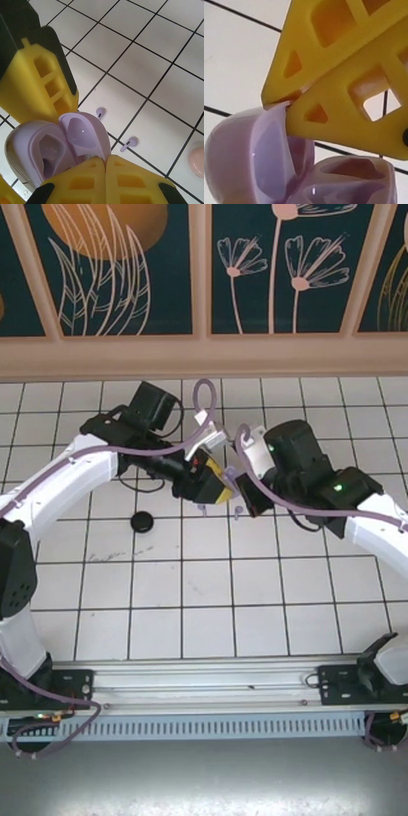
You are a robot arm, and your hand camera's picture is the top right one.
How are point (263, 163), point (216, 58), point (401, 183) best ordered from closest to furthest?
point (263, 163)
point (216, 58)
point (401, 183)

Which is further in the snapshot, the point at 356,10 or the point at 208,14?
the point at 208,14

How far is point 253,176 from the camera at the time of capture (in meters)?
0.070

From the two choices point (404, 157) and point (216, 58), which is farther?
point (216, 58)

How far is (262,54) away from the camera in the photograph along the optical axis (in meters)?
0.354

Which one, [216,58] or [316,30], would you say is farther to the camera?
[216,58]

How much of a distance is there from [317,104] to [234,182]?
26 millimetres

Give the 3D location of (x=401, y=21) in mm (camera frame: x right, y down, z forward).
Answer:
(19, -16, 75)

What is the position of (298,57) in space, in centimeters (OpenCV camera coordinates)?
(-0.2, -1.1, 9.1)

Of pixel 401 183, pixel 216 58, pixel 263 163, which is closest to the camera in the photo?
pixel 263 163

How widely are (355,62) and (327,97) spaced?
0.010m

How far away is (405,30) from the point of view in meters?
0.074

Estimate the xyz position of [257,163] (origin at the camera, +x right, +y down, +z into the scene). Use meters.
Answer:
(-0.009, 0.011, 0.072)

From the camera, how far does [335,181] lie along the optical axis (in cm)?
8.0

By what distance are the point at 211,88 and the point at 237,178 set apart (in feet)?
0.858

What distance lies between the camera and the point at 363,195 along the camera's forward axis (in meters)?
0.076

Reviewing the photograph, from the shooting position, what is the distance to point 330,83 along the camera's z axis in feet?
0.278

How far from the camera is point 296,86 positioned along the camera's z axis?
88mm

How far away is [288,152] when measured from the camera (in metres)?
0.087

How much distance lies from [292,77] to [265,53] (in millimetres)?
272

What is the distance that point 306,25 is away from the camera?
8.7 cm

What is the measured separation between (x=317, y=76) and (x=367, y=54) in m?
0.013

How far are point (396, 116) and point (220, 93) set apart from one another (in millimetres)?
264
